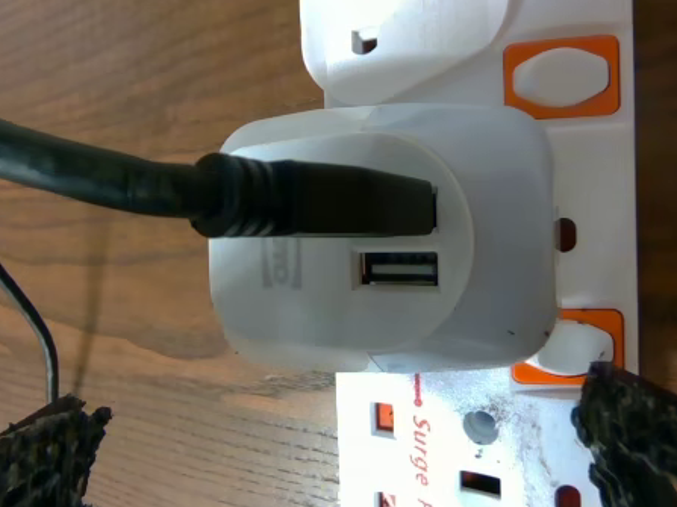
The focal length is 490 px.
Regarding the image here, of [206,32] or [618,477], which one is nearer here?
[618,477]

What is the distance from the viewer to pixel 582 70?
97mm

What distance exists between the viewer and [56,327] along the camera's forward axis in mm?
218

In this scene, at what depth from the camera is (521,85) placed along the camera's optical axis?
3.89 inches

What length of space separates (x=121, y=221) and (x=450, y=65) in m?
0.145

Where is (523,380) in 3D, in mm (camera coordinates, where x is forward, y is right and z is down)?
(104, 38, 26)

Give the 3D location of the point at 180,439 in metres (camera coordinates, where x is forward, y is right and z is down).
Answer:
(0.186, -0.060, 0.071)

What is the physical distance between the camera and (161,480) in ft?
0.633

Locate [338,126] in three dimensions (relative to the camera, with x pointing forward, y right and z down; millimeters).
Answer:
(84, 0, -22)

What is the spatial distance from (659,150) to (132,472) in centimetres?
21.4

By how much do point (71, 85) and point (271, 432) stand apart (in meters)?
0.164

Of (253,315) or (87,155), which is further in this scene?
(253,315)

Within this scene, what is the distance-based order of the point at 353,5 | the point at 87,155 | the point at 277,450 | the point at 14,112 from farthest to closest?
the point at 14,112, the point at 277,450, the point at 353,5, the point at 87,155

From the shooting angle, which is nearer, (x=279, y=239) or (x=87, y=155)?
(x=87, y=155)

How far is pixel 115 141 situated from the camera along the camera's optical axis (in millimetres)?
192

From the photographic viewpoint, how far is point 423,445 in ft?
0.373

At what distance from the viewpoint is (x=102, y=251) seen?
20.0 centimetres

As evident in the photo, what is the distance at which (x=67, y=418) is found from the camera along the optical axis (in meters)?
0.085

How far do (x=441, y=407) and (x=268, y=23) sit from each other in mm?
126

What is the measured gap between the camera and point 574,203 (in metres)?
0.100

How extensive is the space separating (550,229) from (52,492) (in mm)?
93

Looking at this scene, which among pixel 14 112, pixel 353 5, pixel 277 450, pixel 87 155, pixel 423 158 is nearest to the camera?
pixel 87 155

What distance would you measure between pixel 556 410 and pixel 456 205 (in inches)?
2.17
